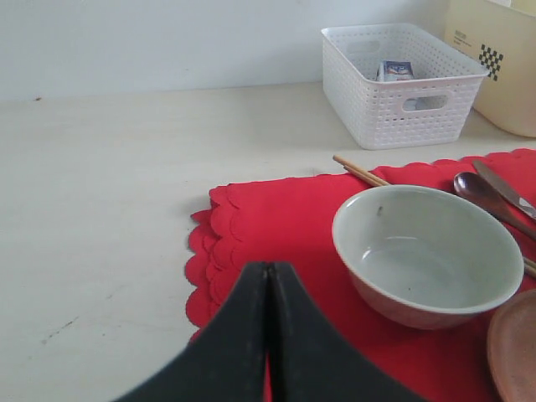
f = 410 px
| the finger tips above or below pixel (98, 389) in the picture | above |
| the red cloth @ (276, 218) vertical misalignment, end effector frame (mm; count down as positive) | 98 |
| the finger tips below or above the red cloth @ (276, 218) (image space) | below |
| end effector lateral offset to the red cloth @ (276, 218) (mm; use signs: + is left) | -8 |
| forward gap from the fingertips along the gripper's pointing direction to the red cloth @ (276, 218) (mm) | 255 |
